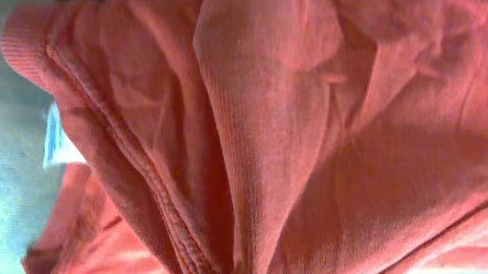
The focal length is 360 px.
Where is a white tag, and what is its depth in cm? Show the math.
Location: (62, 153)
Edges: (53, 101), (64, 163)
Size in pixels = sqrt((64 - 53)^2 + (163 - 101)^2) = 63 px
Real size: about 3.1 cm
Depth = focal length * real size / size in pixels = 360 * 3.1 / 63 = 17.7 cm
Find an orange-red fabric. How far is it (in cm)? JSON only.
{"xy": [334, 135], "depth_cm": 19.4}
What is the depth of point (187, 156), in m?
0.17
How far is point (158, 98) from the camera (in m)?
0.16
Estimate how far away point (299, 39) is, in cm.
16.7
